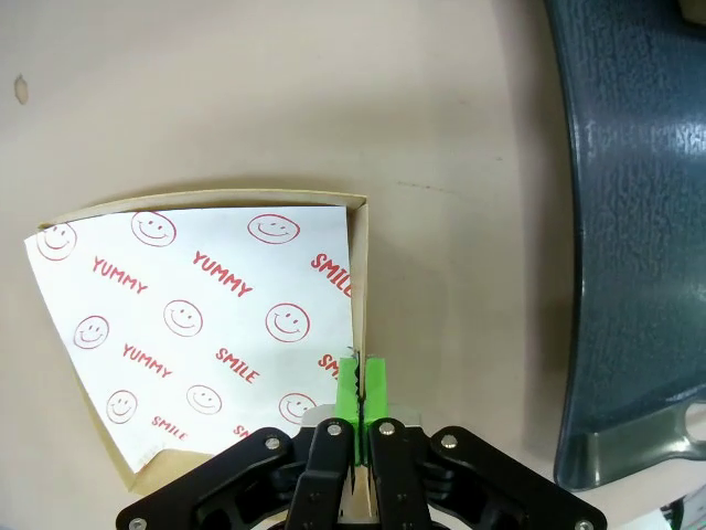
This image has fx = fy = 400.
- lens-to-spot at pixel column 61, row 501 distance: 21.8 cm
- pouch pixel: pouch not found
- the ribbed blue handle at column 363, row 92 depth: no ribbed blue handle visible
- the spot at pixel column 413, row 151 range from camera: 14.0 cm
